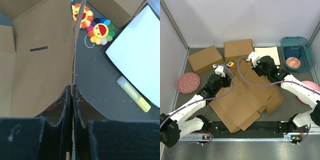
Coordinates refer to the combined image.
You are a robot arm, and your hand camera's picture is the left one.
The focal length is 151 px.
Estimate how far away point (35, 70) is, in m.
0.239
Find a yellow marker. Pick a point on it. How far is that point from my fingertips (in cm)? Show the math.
Where the fingertips would meet: pixel (72, 89), depth ≈ 14.9 cm
Yellow marker: pixel (134, 93), depth ≈ 39.3 cm
Ahead = object depth - fingertip depth = 39.3 - 14.9 = 24.4 cm
Right of the fingertips ≈ 15.4 cm
Down from the fingertips ≈ 4.4 cm
Straight-line distance = √(ahead² + right² + down²) = √(24.4² + 15.4² + 4.4²) = 29.2 cm
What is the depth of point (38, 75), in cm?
23.1
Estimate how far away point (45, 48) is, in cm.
21.8
